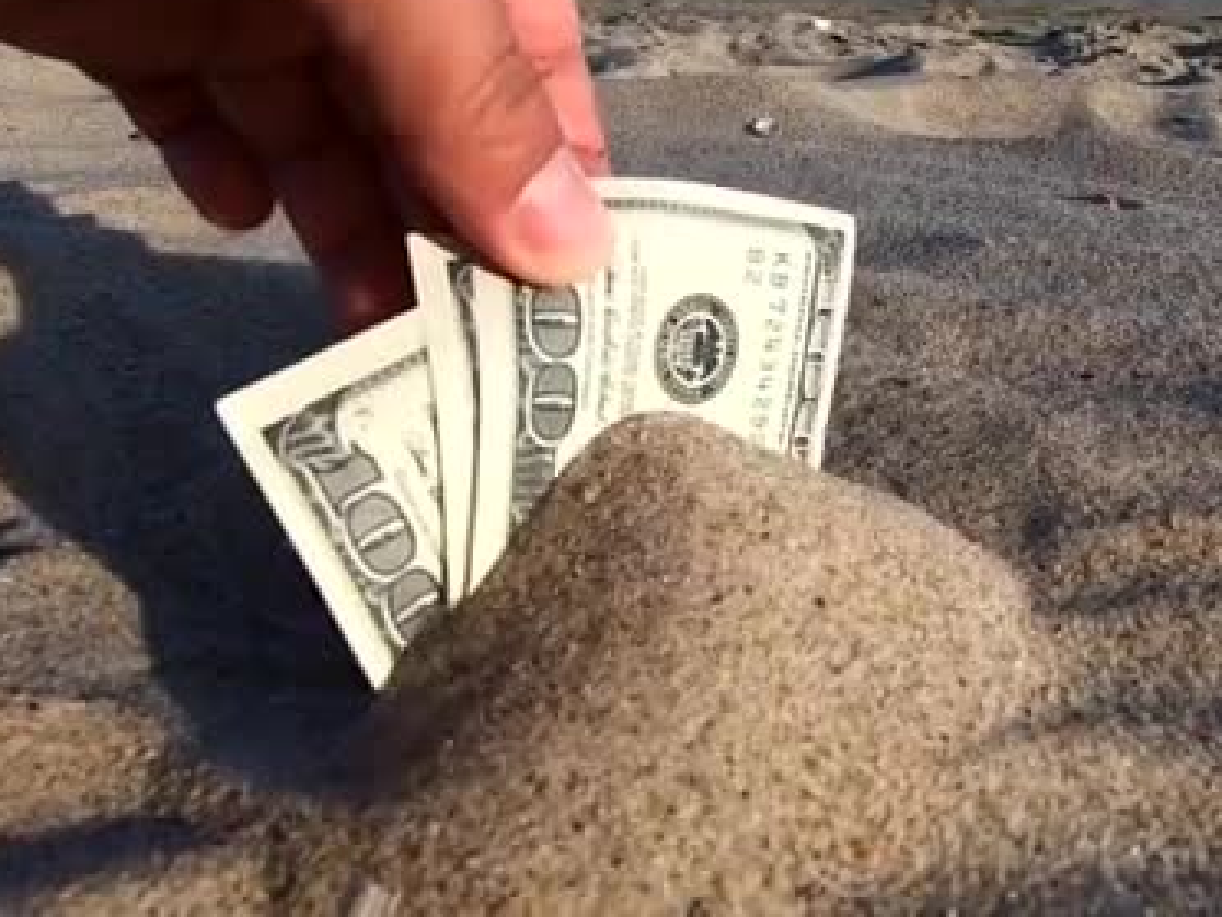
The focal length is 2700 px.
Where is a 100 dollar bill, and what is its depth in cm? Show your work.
Location: (658, 340)
Opposite edges: (477, 438), (852, 238)
Apparent size = sqrt((852 - 477)**2 + (438 - 238)**2) = 425 px
Actual size ~ 6.6 cm
Distance = focal length * actual size / apparent size = 2700 * 6.6 / 425 = 41.9 cm
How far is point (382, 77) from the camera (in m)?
0.345
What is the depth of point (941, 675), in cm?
36.8
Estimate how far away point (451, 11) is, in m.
0.341
